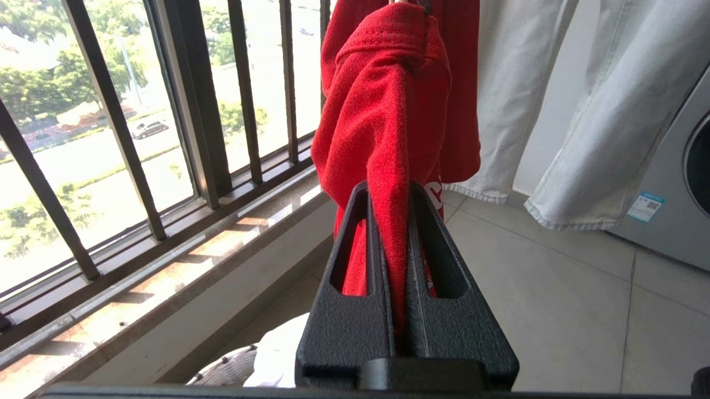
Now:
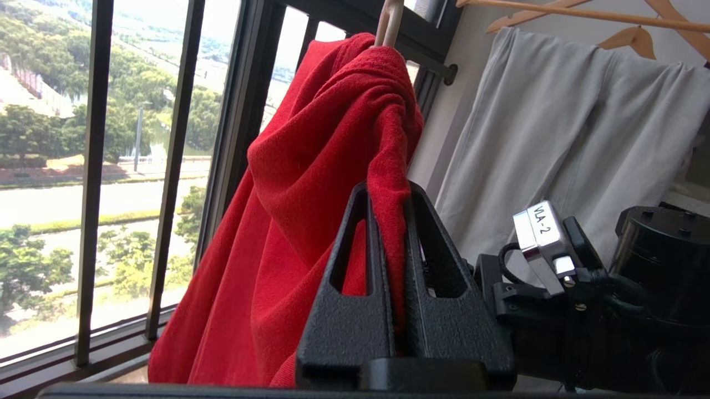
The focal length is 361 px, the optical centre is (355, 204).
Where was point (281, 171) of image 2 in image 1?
moved
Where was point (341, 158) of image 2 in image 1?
moved
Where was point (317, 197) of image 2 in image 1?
moved
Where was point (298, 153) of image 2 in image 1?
moved
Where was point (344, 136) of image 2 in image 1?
moved
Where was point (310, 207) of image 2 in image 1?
moved
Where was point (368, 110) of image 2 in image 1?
moved
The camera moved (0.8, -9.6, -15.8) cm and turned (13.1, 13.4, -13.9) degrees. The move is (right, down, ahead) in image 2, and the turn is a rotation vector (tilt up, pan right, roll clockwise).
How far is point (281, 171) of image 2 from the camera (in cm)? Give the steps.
Match in image 1: it moved, so can't triangulate
Depth by eye ≈ 16.2 cm
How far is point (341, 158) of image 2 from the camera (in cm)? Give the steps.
Match in image 1: it moved, so can't triangulate
Depth by eye ≈ 14.9 cm
